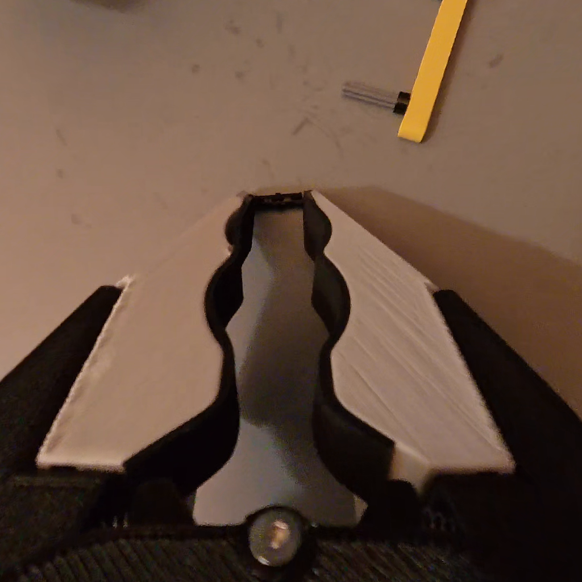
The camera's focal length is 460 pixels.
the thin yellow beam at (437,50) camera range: 150 mm
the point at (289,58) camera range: 158 mm
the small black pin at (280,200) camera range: 150 mm
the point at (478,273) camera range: 149 mm
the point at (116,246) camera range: 153 mm
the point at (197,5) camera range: 161 mm
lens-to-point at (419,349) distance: 83 mm
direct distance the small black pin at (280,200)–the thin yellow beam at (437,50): 75 mm
